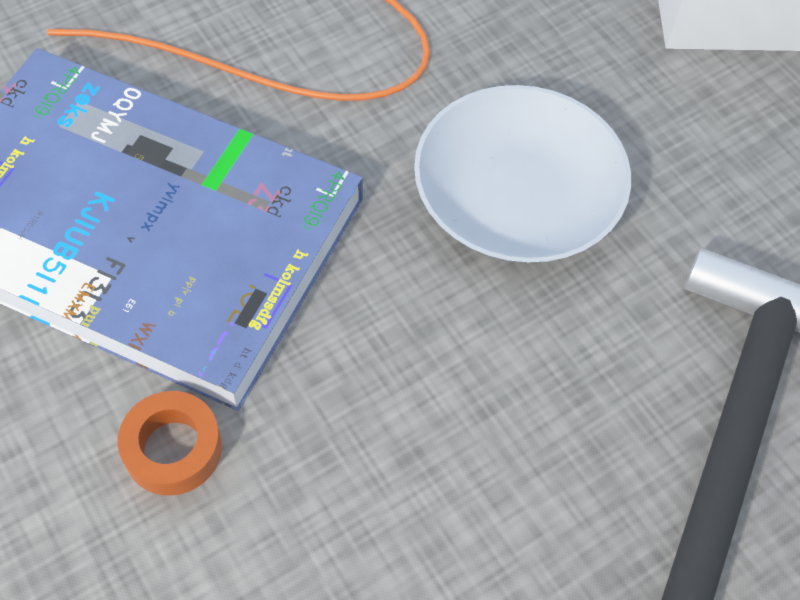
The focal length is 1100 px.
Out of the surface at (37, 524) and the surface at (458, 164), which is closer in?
surface at (37, 524)
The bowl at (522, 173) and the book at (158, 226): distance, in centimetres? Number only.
23.3
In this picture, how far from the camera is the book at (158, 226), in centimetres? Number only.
65.6
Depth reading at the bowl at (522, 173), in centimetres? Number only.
70.8
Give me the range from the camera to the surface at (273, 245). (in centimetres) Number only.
65.2
